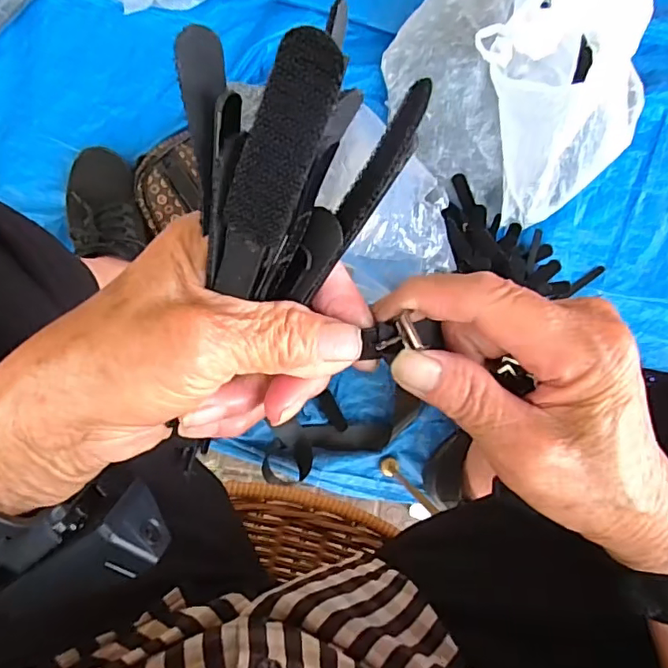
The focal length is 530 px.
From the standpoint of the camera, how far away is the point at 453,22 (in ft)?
1.94

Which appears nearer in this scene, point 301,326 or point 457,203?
point 301,326

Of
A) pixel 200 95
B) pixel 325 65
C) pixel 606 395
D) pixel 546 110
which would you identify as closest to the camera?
pixel 325 65

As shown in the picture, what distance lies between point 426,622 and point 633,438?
7.16 inches

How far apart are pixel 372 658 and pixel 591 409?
0.586 feet

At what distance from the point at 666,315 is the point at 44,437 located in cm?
76.2

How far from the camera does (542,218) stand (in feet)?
2.14

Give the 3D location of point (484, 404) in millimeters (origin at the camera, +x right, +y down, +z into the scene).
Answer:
(51, 24, 181)

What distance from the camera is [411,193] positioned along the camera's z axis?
1.806 ft

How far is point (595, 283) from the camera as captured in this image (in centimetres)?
70.5

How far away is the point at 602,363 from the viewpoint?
0.17 metres

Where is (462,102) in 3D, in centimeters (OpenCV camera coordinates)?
(14.8, -26.5, 60.5)

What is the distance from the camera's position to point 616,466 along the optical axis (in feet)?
0.58

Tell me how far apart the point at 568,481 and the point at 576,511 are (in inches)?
0.55

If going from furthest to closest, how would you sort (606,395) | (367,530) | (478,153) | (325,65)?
(478,153) → (367,530) → (606,395) → (325,65)

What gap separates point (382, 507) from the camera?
68.3 cm

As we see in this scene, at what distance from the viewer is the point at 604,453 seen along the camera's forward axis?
0.574 feet

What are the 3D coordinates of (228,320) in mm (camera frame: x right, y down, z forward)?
(-32, -4, 162)

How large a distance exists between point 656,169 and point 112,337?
2.502ft

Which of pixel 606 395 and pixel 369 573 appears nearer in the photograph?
pixel 606 395

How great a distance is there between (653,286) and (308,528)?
56.4 centimetres

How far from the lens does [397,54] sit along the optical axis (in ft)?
2.08
